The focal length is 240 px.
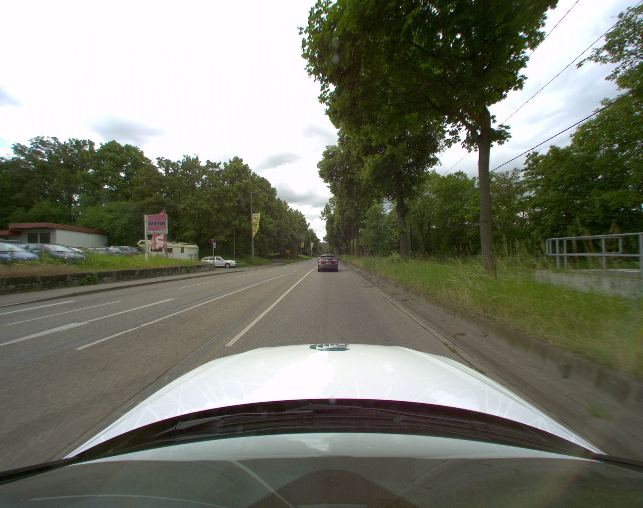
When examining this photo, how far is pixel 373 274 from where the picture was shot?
13700 millimetres

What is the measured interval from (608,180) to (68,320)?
27.4 m

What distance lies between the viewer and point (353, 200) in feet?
60.4

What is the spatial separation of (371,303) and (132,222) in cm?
3725

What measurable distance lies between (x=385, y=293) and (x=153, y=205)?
34.5 m

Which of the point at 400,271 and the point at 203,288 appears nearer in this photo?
the point at 400,271

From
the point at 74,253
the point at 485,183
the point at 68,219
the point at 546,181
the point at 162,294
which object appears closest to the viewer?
the point at 485,183

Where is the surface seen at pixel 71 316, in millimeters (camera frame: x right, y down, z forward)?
(-6688, 1648, 6331)

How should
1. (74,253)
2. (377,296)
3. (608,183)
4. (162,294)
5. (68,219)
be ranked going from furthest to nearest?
(68,219) > (608,183) > (74,253) > (162,294) > (377,296)

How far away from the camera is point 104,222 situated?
3186cm

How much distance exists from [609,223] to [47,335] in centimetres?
2650

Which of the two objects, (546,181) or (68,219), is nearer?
(546,181)

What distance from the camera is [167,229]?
1831cm

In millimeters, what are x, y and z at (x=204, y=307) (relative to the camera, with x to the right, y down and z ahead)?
(-3592, 1598, 7097)

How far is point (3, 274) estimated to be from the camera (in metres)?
9.80

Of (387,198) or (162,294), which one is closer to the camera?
(162,294)

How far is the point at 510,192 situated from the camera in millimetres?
23934

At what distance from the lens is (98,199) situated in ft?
121

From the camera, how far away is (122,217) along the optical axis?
107ft

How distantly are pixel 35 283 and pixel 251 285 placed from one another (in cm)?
907

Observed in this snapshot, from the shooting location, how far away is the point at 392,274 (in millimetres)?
10233

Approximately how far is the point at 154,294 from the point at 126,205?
1289 inches

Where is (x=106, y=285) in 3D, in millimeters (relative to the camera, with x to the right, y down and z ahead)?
(-11200, 1667, 12286)
